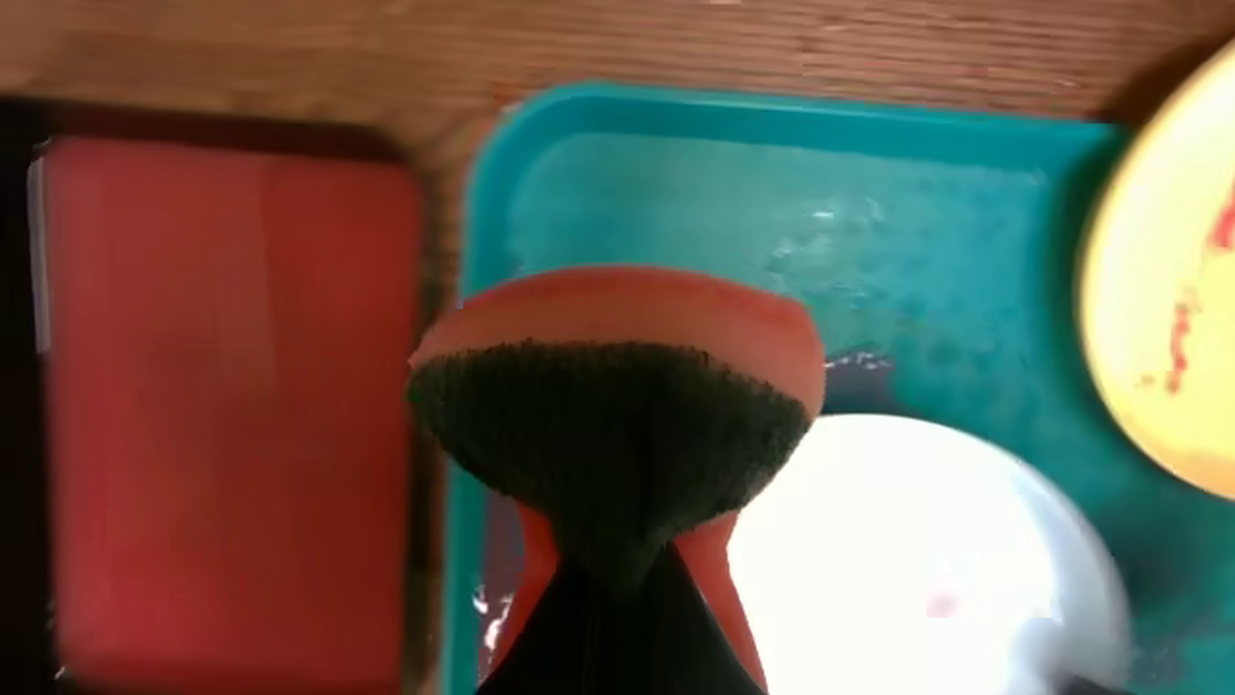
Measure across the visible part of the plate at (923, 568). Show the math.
Physical span ~ 15.7 cm
Opposite edges: (730, 555), (1108, 555)
Apparent span = 1108 - 730 = 378 px
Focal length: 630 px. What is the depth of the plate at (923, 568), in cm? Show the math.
Depth = focal length * physical span / apparent span = 630 * 15.7 / 378 = 26.2 cm
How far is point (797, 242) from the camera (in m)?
0.254
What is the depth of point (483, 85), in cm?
25.4
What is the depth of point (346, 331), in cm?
26.6
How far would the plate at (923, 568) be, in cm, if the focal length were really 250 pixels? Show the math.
Depth = focal length * physical span / apparent span = 250 * 15.7 / 378 = 10.4 cm
